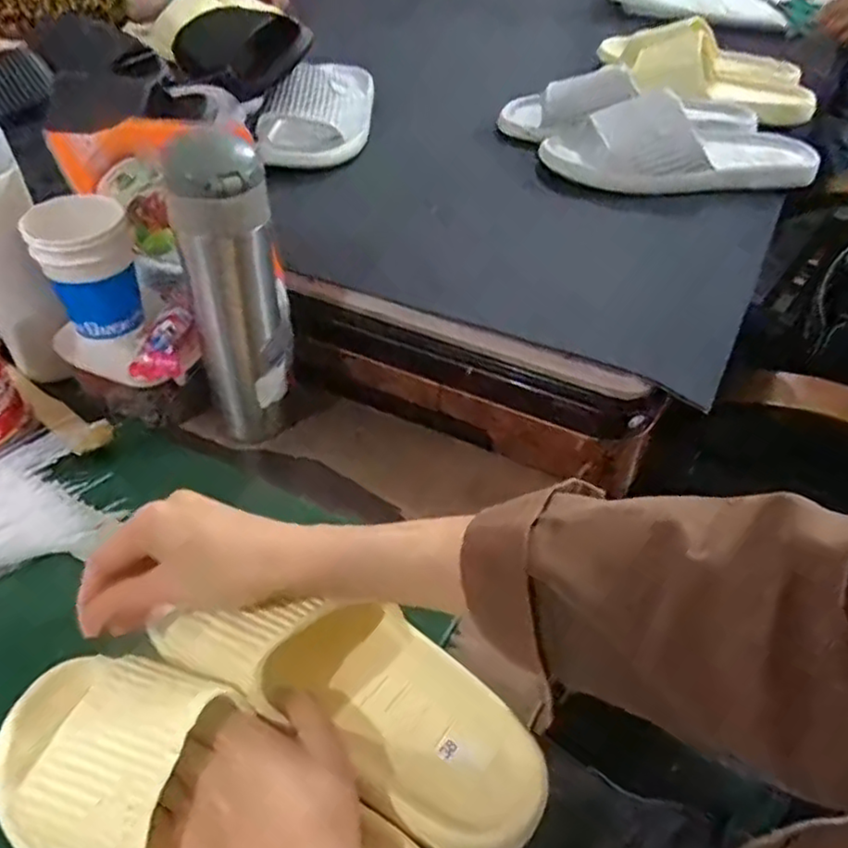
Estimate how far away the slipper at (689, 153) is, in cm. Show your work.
Edges: (537, 153), (818, 153)
Physical span across the line of sight ≈ 27.4 cm
Span in pixels = 818 − 537 = 281 px
Focal length ≈ 680 px
Distance from the camera = focal length × physical span / span in pixels = 680 × 27.4 / 281 = 66.3 cm
